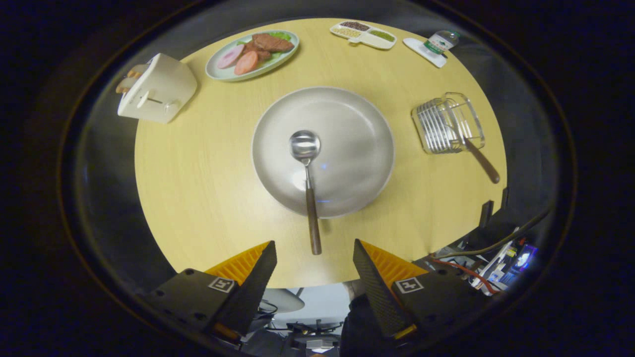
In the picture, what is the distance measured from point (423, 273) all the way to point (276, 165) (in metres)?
0.230

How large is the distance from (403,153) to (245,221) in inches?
11.92

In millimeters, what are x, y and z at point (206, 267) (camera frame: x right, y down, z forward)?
(-268, 220, 261)

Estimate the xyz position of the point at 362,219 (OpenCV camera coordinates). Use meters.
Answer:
(0.069, 0.067, 0.260)

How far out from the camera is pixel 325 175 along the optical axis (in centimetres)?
24.4

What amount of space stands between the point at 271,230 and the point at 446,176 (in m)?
0.352

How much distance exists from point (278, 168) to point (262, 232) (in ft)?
0.427

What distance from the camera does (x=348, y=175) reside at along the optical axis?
0.800 ft

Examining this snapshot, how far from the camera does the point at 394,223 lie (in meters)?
0.261

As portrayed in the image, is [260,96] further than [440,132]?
Yes

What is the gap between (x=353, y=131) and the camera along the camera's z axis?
0.768 ft

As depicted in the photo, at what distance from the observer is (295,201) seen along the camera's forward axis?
233 mm

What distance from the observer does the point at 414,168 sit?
25.2 cm

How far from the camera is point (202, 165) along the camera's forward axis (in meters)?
0.237

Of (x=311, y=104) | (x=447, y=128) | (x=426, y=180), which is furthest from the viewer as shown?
(x=426, y=180)

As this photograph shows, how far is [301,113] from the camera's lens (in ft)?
0.743

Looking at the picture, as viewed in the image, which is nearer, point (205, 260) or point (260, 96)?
point (260, 96)

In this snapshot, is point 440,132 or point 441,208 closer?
point 440,132

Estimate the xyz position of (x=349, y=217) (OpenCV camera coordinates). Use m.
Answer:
(0.047, 0.062, 0.261)

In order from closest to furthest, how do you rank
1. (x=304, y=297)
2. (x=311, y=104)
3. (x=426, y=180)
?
1. (x=311, y=104)
2. (x=426, y=180)
3. (x=304, y=297)

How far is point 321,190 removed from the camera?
24.5cm

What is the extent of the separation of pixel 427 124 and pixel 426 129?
1.3 centimetres

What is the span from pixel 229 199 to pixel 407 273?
274mm
